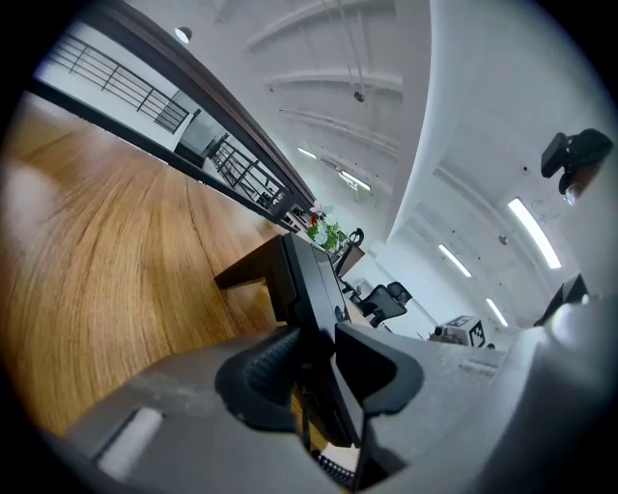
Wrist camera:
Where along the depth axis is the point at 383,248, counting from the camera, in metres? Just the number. 4.689
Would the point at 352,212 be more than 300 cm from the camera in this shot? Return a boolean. true
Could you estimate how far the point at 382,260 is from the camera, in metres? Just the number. 4.608
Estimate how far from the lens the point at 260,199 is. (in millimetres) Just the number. 3340
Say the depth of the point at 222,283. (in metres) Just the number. 0.151
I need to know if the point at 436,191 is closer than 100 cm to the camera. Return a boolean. false
